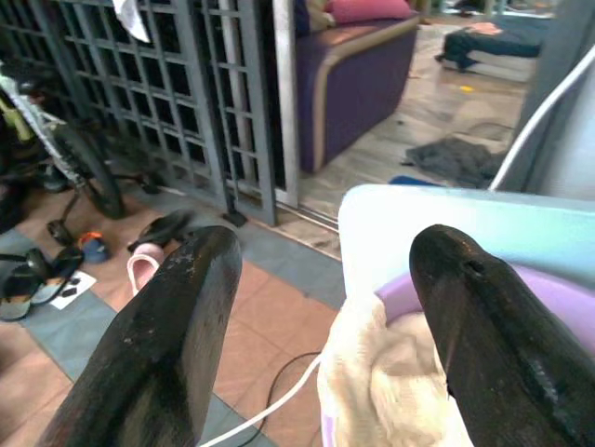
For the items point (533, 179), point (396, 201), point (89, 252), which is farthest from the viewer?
point (89, 252)

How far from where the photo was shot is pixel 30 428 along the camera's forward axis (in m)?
0.84

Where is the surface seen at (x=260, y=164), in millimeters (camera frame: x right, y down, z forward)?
(-113, -188, 1129)

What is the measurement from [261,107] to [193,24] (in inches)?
10.41

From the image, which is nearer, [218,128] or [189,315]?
[189,315]

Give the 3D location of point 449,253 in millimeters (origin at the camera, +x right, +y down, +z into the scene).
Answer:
(34, 6, 85)

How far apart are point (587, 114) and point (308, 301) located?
0.74 meters

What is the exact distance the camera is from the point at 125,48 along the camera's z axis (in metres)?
1.16

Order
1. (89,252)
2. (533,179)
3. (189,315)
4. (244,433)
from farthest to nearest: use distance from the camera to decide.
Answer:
(89,252)
(244,433)
(533,179)
(189,315)

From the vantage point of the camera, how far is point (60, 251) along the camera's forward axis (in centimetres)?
117.4

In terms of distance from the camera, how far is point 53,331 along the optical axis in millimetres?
1009

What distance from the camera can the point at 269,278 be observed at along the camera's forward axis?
110.7 cm

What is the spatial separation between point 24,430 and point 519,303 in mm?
1097

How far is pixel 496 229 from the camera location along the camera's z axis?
399mm

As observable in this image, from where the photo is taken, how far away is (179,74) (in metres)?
1.10

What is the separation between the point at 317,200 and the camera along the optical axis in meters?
1.33

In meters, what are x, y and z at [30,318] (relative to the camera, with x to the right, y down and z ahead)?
(-0.746, 0.254, 1.041)

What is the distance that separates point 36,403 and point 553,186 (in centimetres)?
122.9

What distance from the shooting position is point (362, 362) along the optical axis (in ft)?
1.04

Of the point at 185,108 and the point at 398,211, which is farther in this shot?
the point at 185,108

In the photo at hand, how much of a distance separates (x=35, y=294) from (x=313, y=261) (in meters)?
0.81

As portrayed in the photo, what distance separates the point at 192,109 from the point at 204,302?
1213mm

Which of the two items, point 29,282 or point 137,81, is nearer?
point 29,282
